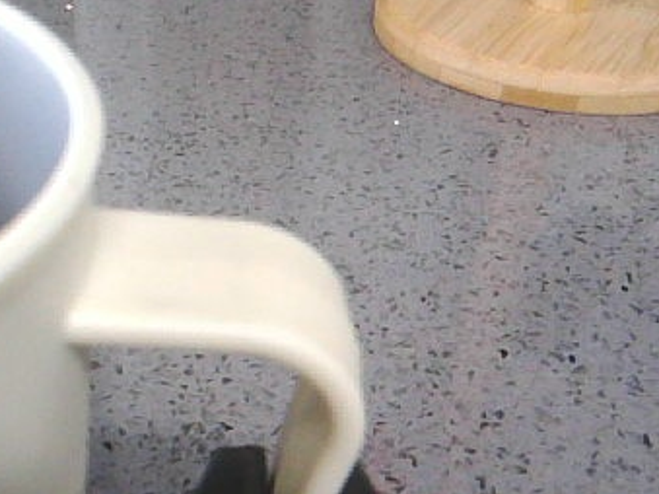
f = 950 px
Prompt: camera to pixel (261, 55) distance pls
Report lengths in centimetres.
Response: ~33.8 cm.

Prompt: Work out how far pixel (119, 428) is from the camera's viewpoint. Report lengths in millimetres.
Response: ~184 mm.

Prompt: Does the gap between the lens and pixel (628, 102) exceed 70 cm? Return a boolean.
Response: False

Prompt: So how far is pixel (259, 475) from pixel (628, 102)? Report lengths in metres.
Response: ~0.240 m.

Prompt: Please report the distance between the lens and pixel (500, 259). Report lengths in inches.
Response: ~9.6 in.

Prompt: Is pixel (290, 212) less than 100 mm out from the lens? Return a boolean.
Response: False

